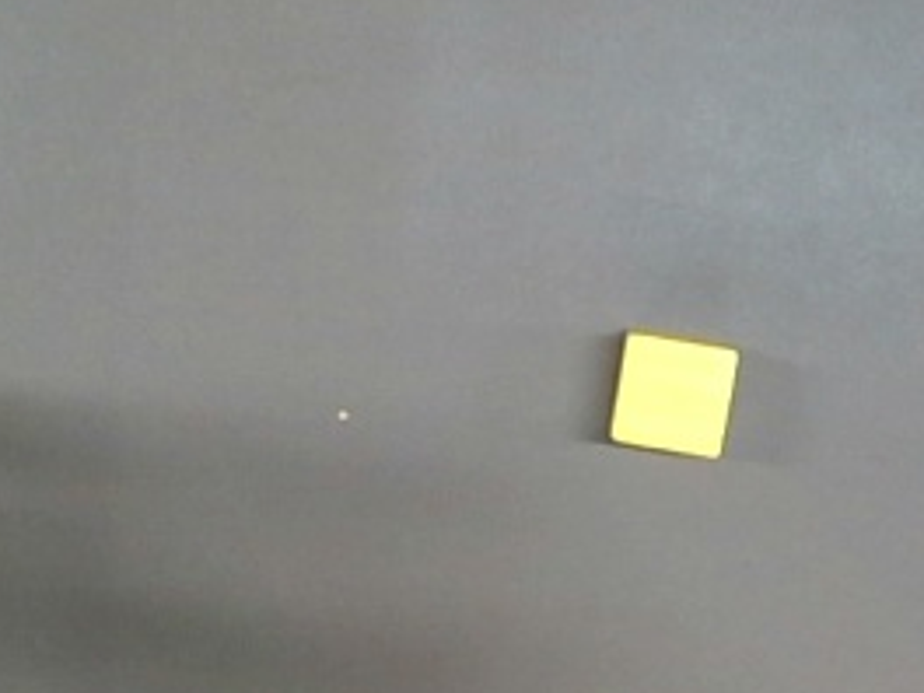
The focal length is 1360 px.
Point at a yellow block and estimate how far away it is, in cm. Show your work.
Pixel: (677, 383)
Opposite edges: (621, 386), (728, 404)
Span in the image = √((728 - 621)² + (404 - 386)²) = 109 px
Real span ≈ 4.8 cm
Depth = focal length · real span / span in the image = 1360 · 4.8 / 109 = 59.9 cm
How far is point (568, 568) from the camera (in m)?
0.663
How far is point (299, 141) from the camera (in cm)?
63.5
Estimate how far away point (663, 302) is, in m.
0.644
